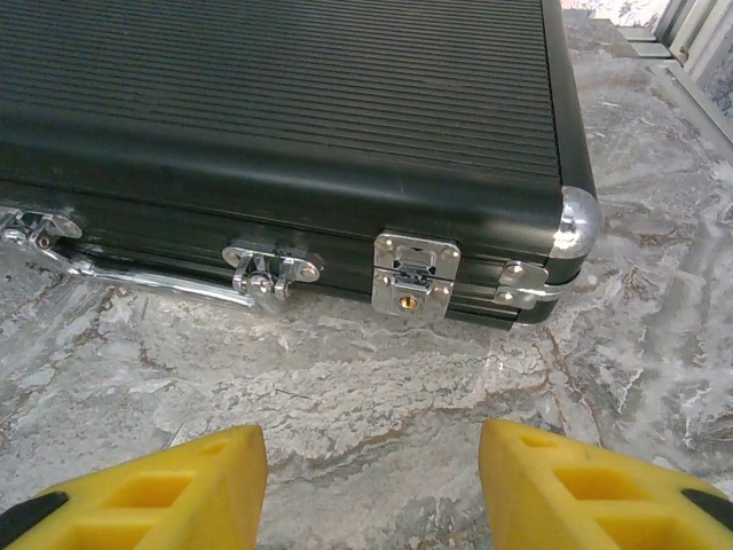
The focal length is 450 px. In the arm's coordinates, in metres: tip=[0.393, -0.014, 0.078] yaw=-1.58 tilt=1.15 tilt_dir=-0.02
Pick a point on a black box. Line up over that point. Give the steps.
Black box: at (288, 103)
Going straight down, the gripper lands at: (369, 515)
Gap right in the picture ≈ -0.028 m
Gap up in the picture ≈ 0.119 m
Picture right, in the arm's axes = (cos(yaw), sin(yaw)) = (cos(-1.58), sin(-1.58)) = (-0.009, -1.000)
Picture up, in the arm's axes = (-sin(yaw), cos(yaw)) = (1.000, -0.009)
Move = gap right * picture right + gap up * picture up = -0.028 * (-0.009, -1.000) + 0.119 * (1.000, -0.009) = (0.119, 0.027) m
Target = tip + move = (0.393, -0.014) + (0.119, 0.027) = (0.512, 0.013) m
Distance to move = sqrt(0.119^2 + 0.027^2) = 0.122 m
Lined up before moving (within 0.02 m)? 0.122 >= 0.02, so no
